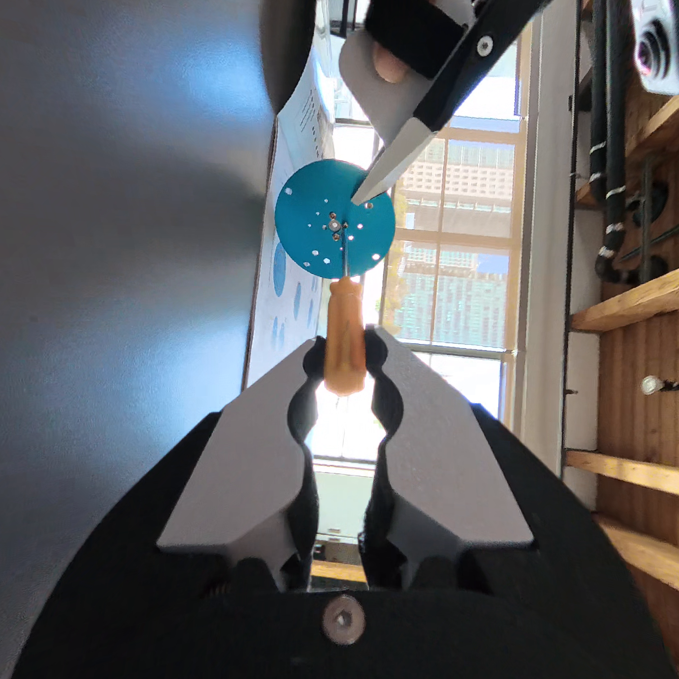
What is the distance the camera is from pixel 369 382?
147.29 inches

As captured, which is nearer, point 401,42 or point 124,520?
point 124,520

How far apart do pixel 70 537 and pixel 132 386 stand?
4.3cm

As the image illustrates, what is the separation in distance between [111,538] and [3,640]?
4.4cm

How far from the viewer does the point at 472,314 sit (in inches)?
146.85

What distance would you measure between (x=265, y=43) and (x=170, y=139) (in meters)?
0.129

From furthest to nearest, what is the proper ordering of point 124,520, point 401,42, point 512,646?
point 401,42 → point 124,520 → point 512,646

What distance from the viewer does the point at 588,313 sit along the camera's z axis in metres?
3.066

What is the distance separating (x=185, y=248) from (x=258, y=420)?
8.3 centimetres

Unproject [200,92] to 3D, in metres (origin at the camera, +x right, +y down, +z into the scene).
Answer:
(-0.051, -0.090, 0.145)

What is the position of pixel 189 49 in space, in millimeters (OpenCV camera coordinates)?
(-51, -98, 136)

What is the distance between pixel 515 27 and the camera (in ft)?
0.497

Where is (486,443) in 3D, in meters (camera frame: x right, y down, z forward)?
(0.034, 0.025, 0.081)

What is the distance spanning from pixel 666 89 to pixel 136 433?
0.269 m

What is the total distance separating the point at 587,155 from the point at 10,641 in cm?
471.7

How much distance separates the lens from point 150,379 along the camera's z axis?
0.123m

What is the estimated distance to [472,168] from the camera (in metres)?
4.043

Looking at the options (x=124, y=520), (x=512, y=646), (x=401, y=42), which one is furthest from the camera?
(x=401, y=42)

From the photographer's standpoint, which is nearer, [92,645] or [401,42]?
[92,645]

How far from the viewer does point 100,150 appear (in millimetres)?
96

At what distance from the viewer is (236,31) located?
174mm

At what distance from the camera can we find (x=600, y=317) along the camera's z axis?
9.501 feet
